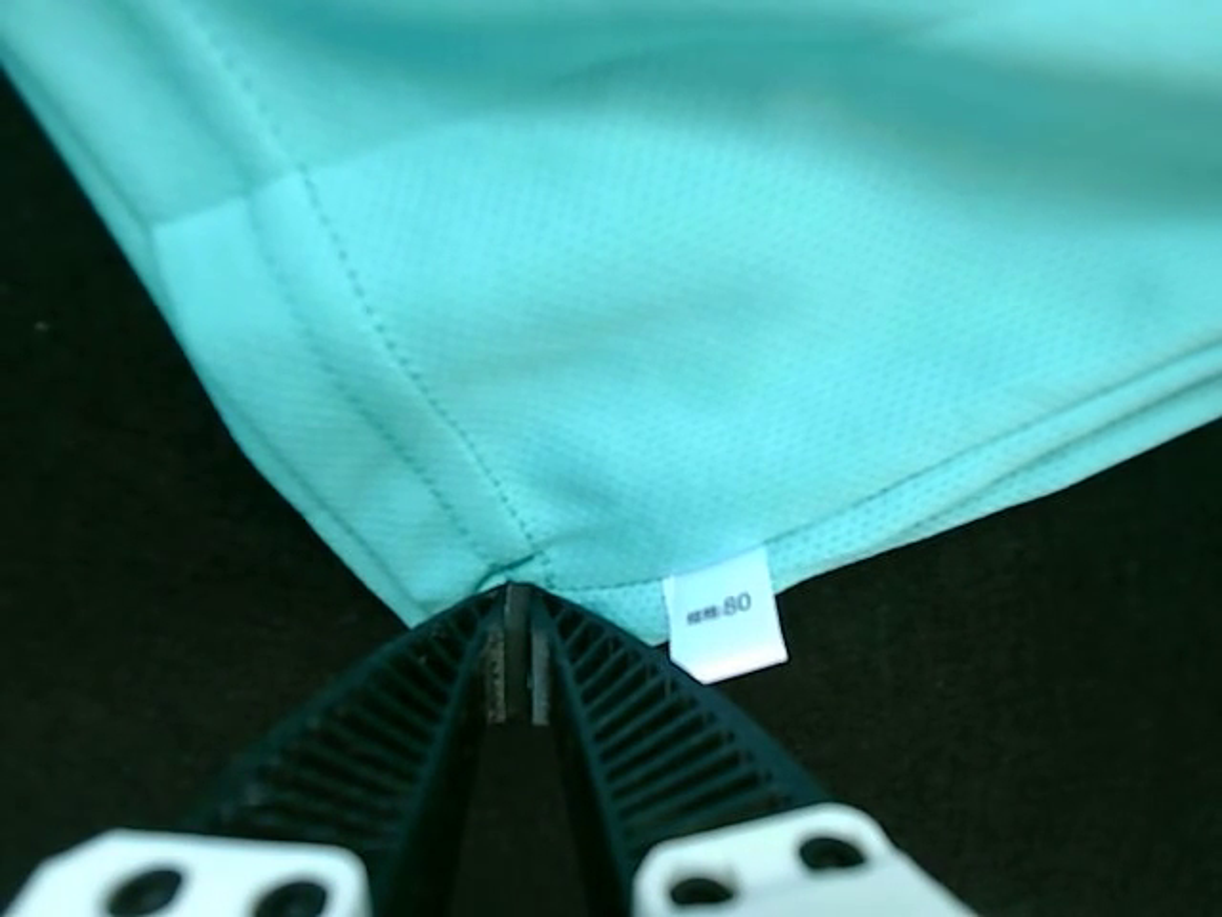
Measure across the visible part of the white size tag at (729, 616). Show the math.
Real span ≈ 1.7 cm
Opposite edges: (668, 629), (775, 607)
Apparent span = √((775 − 668)² + (629 − 607)²) = 109 px
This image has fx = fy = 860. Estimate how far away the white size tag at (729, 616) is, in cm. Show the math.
Depth = focal length × real span / apparent span = 860 × 1.7 / 109 = 13.4 cm
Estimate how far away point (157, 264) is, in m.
0.12
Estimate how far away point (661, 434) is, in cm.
12.9
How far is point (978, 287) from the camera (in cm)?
13.2
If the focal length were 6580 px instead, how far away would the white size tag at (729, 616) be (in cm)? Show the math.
Depth = focal length × real span / apparent span = 6580 × 1.7 / 109 = 102.6 cm
